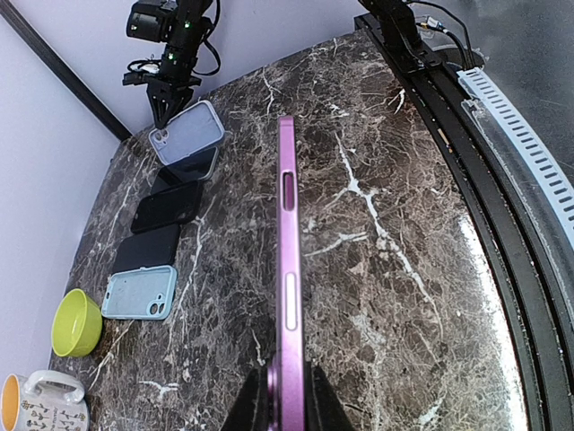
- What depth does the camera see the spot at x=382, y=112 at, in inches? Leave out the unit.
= 15.5
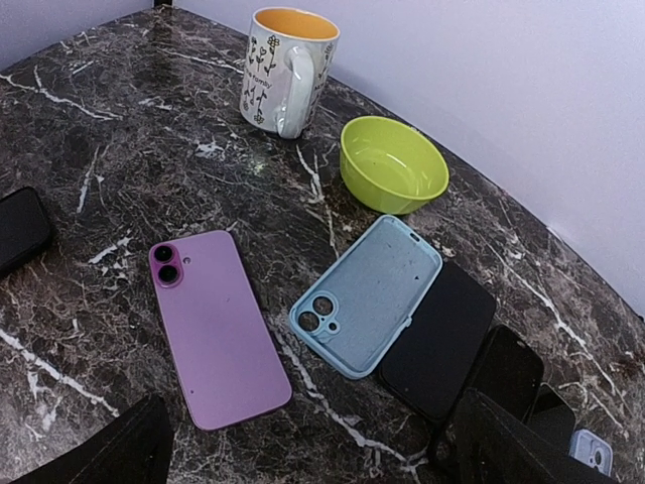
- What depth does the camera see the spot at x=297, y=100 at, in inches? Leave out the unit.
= 10.9
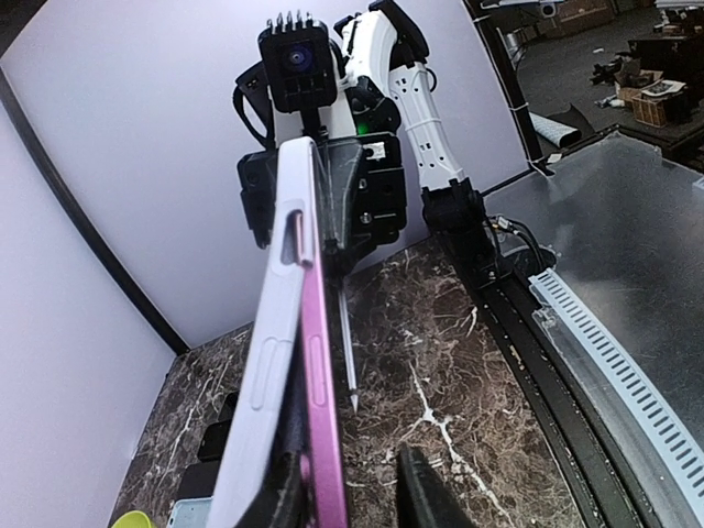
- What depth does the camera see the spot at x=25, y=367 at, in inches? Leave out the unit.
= 20.1
